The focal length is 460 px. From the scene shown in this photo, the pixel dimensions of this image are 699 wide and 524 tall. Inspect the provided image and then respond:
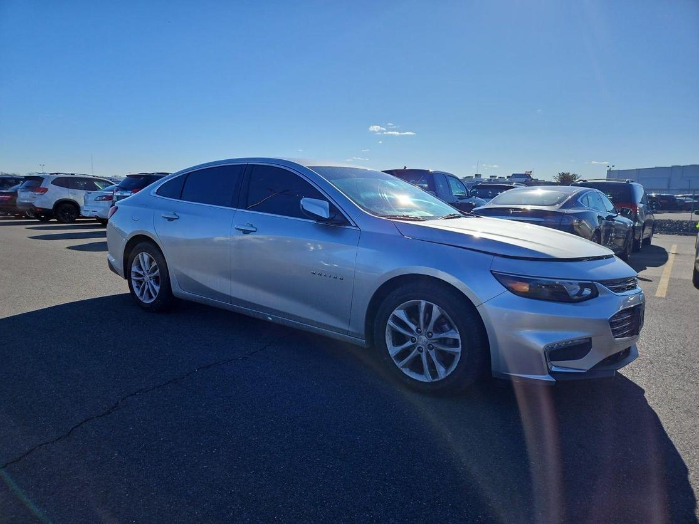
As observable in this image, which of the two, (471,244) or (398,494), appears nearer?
(398,494)

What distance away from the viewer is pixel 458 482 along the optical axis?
7.55ft

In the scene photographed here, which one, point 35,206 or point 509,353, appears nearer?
point 509,353

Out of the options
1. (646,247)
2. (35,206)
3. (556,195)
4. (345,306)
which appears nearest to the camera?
(345,306)

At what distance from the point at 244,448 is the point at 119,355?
5.98ft

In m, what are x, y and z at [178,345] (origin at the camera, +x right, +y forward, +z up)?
(-1.49, 4.05, -0.73)

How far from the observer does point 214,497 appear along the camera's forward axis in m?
2.16

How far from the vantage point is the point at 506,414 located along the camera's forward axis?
118 inches

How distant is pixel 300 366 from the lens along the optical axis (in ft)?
12.0

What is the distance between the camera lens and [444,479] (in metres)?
2.32

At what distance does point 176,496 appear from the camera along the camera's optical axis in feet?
7.10

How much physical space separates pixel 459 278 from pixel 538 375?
2.44 feet

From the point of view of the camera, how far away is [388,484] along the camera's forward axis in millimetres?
2271

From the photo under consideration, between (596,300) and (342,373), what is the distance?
1835 mm

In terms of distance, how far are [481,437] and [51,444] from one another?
2.41 meters

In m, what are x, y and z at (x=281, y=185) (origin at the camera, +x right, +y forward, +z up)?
(-0.60, 4.06, 0.67)

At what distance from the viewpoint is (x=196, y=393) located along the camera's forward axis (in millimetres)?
3168

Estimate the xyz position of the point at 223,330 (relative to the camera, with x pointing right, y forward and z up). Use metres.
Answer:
(-1.22, 4.51, -0.67)

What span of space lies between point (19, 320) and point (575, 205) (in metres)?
7.26

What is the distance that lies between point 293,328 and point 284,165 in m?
1.59

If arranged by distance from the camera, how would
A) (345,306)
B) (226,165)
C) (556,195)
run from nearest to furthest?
(345,306), (226,165), (556,195)

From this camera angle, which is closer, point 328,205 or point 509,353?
point 509,353

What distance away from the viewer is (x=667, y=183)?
2296 inches
